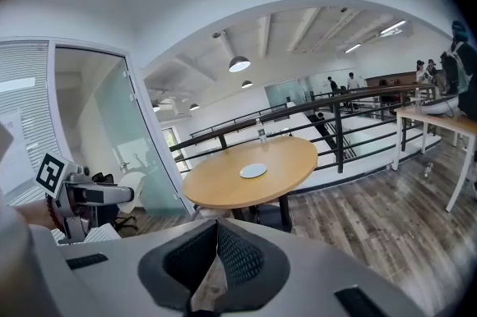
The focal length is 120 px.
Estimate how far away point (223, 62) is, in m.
4.545
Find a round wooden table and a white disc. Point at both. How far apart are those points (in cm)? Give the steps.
Round wooden table: at (277, 163), depth ≈ 67.0 cm
White disc: at (252, 170), depth ≈ 68.6 cm
Difference across the image ≈ 15.1 cm
Depth difference = 68.6 - 67.0 = 1.6 cm
Straight-line distance = √(difference across the image² + depth difference²) = √(15.1² + 1.6²) = 15.2 cm
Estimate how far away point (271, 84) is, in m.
5.740
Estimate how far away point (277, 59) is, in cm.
509.1
